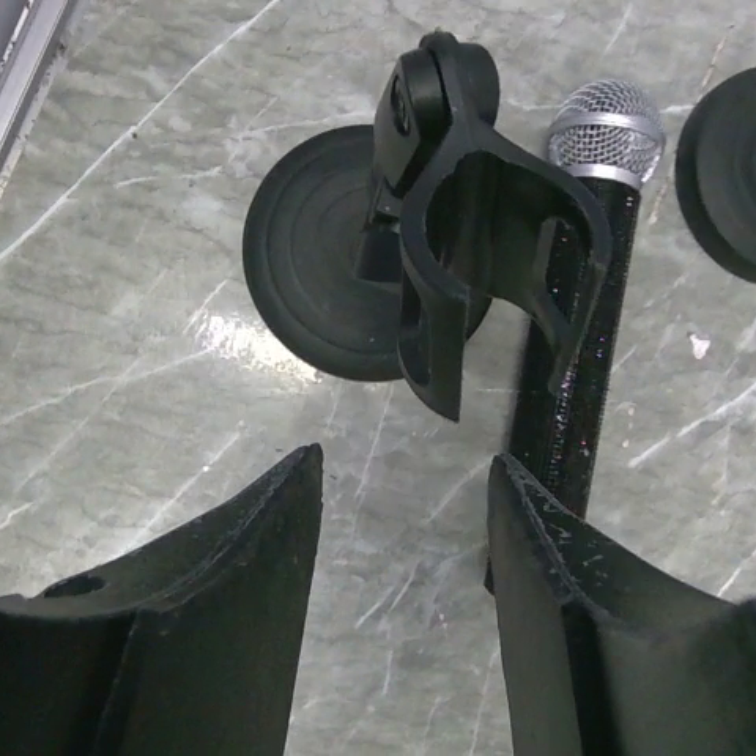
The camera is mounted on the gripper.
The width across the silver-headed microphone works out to 48 millimeters.
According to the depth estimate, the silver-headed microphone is 283 millimeters from the camera.
